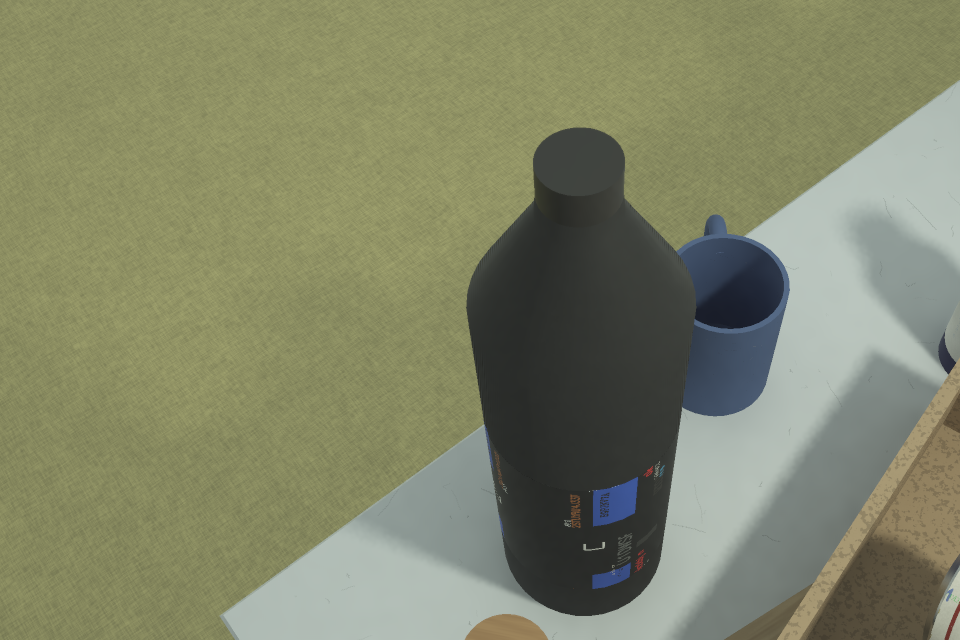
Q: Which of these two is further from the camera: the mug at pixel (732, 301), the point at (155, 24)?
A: The point at (155, 24)
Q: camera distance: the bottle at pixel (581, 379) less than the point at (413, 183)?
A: Yes
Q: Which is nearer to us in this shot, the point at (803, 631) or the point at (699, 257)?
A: The point at (803, 631)
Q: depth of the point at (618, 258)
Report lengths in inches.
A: 14.9 inches
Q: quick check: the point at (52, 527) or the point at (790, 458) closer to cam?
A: The point at (790, 458)
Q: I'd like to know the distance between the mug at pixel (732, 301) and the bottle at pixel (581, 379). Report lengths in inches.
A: 11.4 inches
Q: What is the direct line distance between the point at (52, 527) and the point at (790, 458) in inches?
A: 38.7 inches
